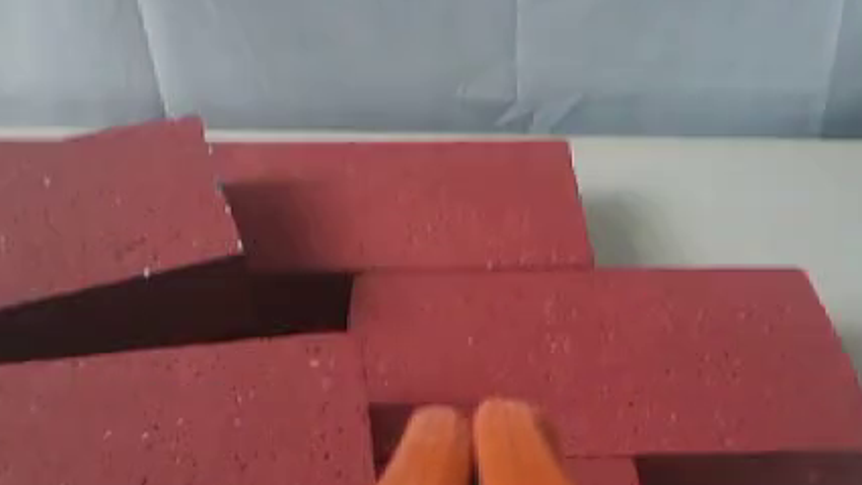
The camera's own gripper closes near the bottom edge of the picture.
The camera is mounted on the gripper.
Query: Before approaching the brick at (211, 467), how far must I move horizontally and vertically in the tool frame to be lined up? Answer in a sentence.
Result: You'd move 92mm left and 135mm down.
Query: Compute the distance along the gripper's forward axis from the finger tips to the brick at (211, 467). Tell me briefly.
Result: Around 199mm to go.
